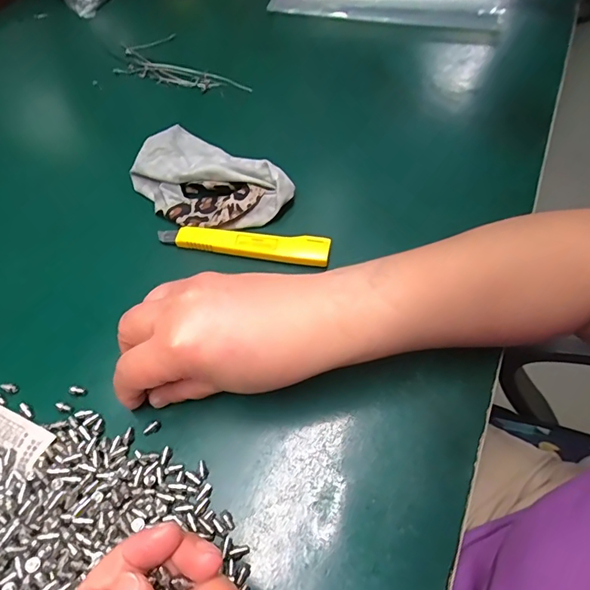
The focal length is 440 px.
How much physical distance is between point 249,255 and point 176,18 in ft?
1.413

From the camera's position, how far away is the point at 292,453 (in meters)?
0.255

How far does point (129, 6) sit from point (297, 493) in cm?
59.8

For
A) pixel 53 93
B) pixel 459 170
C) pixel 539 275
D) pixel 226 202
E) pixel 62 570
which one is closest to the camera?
pixel 62 570

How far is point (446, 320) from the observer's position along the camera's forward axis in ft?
0.796

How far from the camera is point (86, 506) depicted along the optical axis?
231mm

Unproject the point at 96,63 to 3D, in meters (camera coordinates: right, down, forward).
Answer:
(-0.253, -0.294, 0.563)

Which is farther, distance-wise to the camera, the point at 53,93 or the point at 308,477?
the point at 53,93

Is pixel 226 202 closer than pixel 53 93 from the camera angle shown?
Yes

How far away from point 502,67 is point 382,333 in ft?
1.381

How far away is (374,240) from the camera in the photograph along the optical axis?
0.999 m

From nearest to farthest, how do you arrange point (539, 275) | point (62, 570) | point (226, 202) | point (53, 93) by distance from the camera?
point (62, 570) < point (539, 275) < point (226, 202) < point (53, 93)

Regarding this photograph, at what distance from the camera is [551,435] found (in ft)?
1.734

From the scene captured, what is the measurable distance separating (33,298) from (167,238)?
279mm

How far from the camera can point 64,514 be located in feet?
0.745

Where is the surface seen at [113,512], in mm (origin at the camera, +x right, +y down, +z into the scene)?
(-95, 114, 231)

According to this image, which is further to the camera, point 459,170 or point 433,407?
point 459,170

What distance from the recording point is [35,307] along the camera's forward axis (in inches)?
20.31

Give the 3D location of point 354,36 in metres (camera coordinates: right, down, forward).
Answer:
(0.068, -0.294, 0.504)

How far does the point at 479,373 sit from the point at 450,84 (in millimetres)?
348

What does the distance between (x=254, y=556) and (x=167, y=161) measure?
0.928ft

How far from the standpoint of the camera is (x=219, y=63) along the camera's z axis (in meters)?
0.602

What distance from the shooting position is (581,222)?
27.2cm
